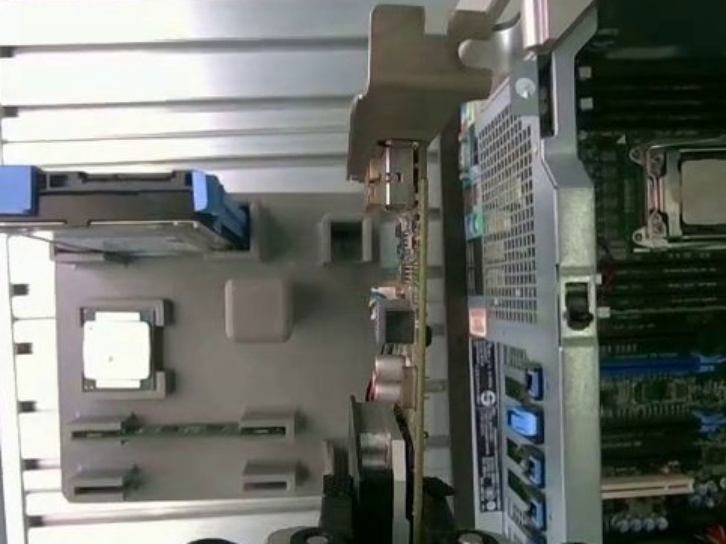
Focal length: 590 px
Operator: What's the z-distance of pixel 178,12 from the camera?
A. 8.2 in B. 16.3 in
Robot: B. 16.3 in
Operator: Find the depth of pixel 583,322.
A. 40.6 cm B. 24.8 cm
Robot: B. 24.8 cm
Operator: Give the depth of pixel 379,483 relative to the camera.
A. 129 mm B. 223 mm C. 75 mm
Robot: A. 129 mm
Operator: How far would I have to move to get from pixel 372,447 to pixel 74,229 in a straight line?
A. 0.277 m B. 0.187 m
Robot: B. 0.187 m
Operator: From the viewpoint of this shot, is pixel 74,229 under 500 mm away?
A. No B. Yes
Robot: B. Yes
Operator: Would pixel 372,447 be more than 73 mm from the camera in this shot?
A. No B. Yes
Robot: B. Yes
